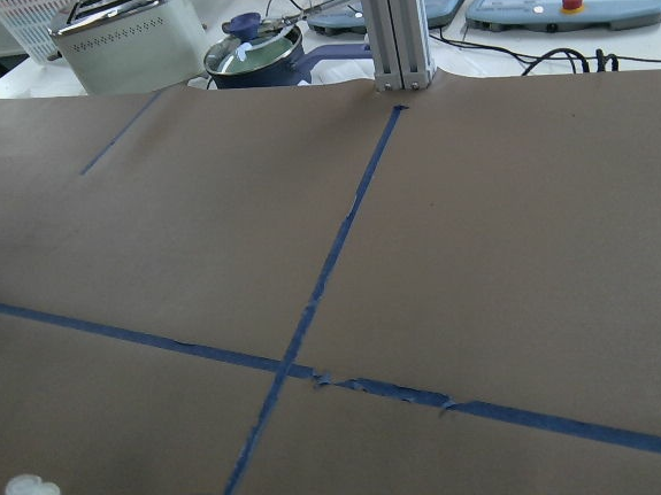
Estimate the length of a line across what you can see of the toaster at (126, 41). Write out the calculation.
True span ≈ 24.3 cm
Endpoints: (68, 61), (197, 18)
Span in pixels = √((197 - 68)² + (61 - 18)²) = 136 px
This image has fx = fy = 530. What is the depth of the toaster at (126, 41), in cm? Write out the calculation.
Depth = focal length × true span / span in pixels = 530 × 24.3 / 136 = 94.7 cm
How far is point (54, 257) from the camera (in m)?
0.586
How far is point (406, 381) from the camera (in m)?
0.371
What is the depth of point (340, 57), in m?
0.785
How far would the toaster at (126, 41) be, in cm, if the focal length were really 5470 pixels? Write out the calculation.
Depth = focal length × true span / span in pixels = 5470 × 24.3 / 136 = 977.4 cm
